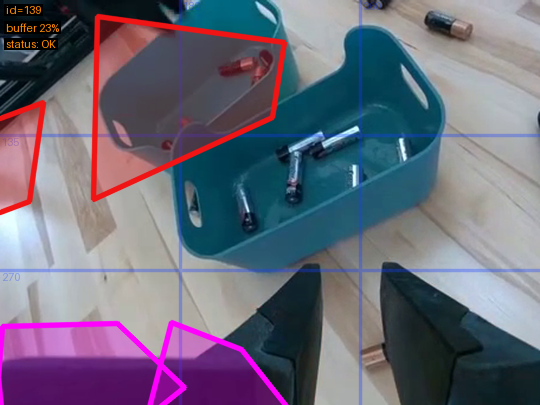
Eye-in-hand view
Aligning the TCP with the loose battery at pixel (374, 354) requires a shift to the right.
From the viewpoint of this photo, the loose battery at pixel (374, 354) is 0.260 meters away.
